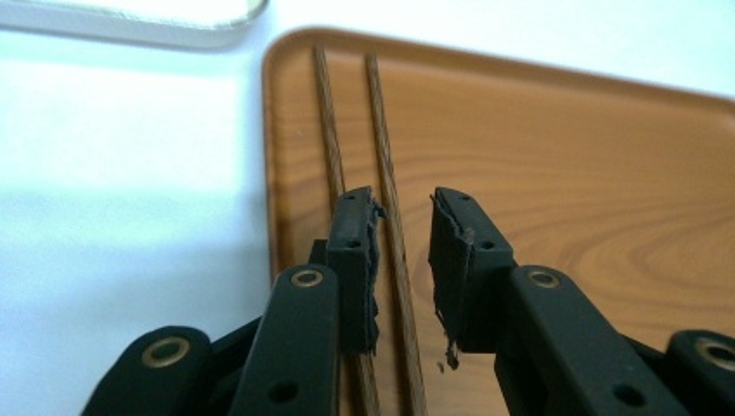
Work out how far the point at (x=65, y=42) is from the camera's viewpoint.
143 millimeters.
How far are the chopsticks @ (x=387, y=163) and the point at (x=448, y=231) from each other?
75 millimeters.
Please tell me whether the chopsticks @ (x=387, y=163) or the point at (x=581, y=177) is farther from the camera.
The point at (x=581, y=177).
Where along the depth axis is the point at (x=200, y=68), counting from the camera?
159 millimeters.
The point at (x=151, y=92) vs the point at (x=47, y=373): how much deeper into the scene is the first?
49 millimeters.
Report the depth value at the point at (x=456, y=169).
173 millimeters.
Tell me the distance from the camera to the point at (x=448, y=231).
90 millimeters.
